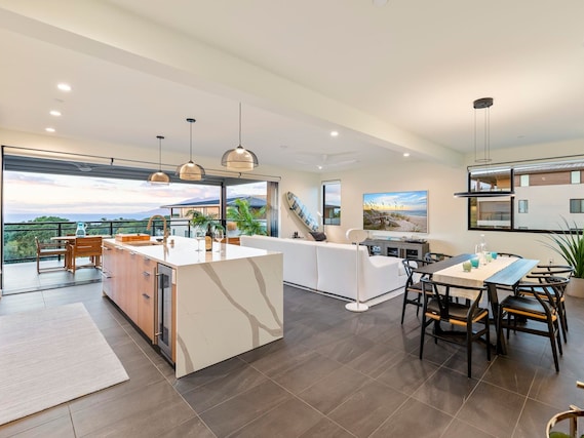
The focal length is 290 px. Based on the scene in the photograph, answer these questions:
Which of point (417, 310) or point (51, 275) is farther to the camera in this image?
point (51, 275)

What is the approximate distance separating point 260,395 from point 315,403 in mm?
425

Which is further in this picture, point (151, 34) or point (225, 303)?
point (225, 303)

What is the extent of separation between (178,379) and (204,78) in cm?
248

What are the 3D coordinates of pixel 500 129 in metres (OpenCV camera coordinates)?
(3.34, -1.43, 4.44)

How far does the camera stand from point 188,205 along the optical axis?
8.52m

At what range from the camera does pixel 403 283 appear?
5.02 meters

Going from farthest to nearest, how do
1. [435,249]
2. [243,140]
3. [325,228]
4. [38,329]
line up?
[325,228]
[435,249]
[243,140]
[38,329]

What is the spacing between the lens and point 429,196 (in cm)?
678

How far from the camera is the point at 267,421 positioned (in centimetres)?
191

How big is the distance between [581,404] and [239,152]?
3.67 m

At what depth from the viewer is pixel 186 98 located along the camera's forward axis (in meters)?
3.50

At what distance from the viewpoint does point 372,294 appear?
4.30 m

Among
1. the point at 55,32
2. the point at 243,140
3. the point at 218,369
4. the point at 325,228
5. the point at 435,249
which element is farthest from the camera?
the point at 325,228

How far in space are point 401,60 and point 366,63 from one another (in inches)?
12.0

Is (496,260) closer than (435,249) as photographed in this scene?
Yes

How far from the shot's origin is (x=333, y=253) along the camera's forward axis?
443 centimetres

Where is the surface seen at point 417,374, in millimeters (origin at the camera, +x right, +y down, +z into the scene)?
(1067, 1324, 2386)

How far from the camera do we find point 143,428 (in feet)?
6.16

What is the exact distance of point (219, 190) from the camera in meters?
7.87

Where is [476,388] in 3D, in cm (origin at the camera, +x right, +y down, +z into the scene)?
(145, 133, 219)

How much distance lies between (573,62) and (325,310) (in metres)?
3.69

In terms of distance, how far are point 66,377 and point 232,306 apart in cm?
142
